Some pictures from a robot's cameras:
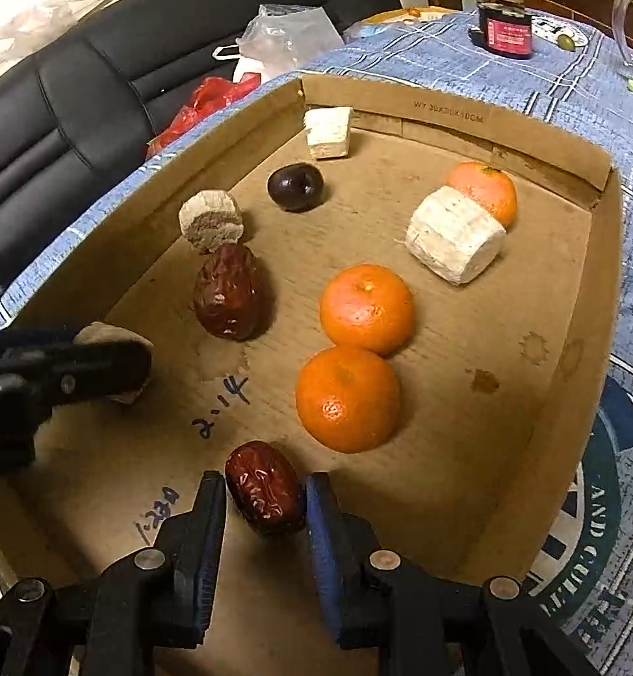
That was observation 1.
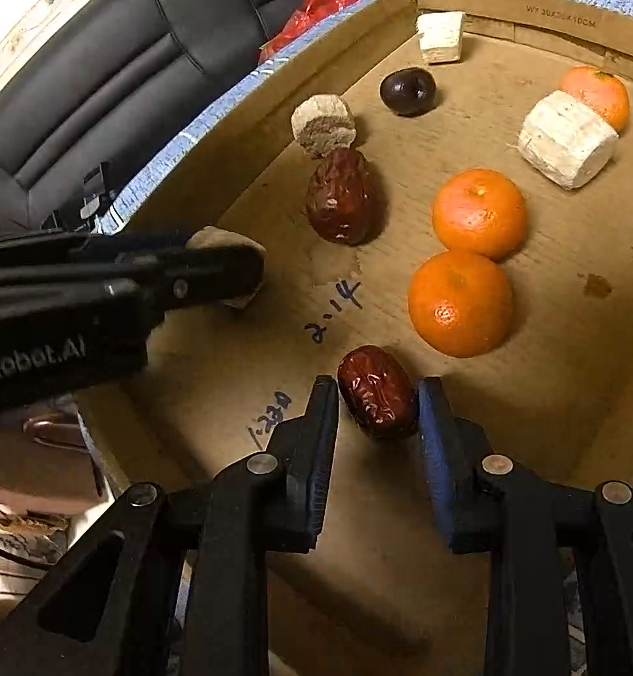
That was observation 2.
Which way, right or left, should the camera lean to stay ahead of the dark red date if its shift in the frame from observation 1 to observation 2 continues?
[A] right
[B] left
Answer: A
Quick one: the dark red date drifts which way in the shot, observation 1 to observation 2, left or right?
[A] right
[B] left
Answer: A
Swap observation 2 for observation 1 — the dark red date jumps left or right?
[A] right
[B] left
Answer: B
